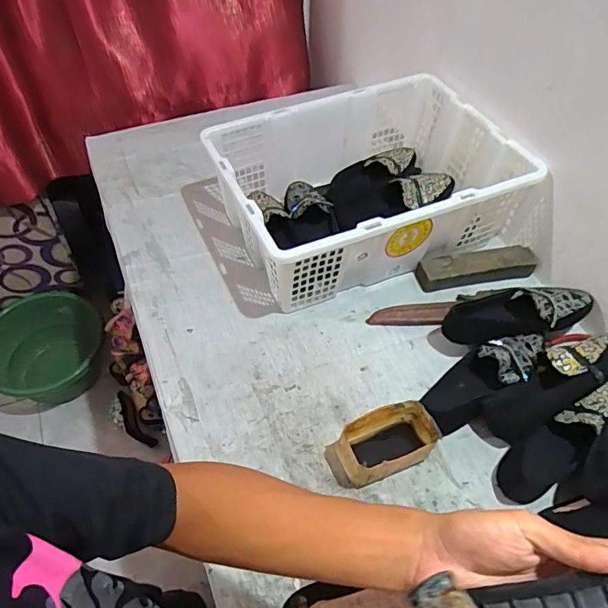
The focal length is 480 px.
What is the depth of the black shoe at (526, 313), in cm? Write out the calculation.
Opposite edges: (441, 326), (593, 300)
True span across the view ≈ 23.6 cm
Span in pixels = √((593 - 441)² + (326 - 300)²) = 154 px
Depth = focal length × true span / span in pixels = 480 × 23.6 / 154 = 73.6 cm
